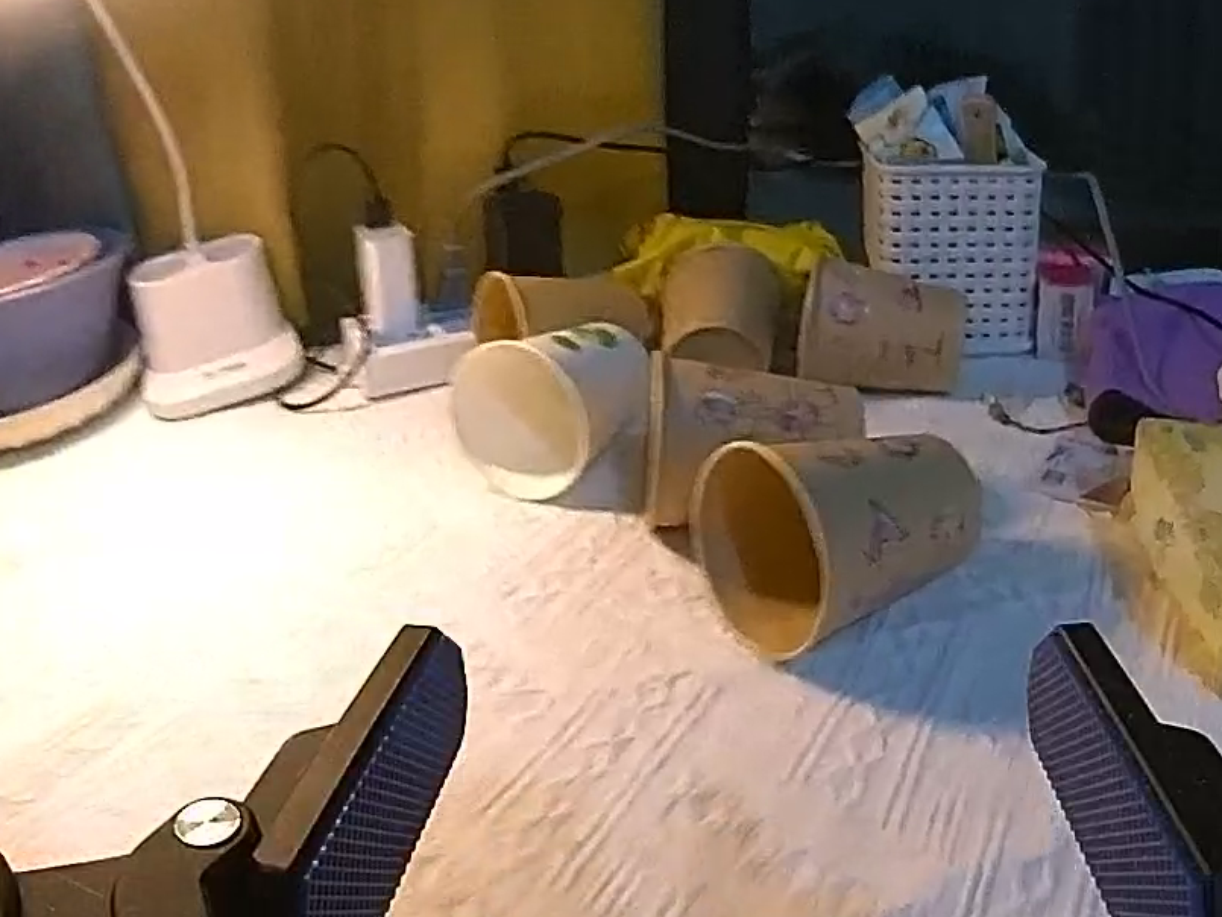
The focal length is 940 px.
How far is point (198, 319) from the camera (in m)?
0.49
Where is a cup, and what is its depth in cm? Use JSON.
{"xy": [822, 532], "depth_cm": 27.2}
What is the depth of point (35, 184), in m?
0.48
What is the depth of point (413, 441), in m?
0.45
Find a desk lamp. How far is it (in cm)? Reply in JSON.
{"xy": [207, 305], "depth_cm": 49.4}
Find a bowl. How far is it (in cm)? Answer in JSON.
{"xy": [20, 346], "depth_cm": 40.4}
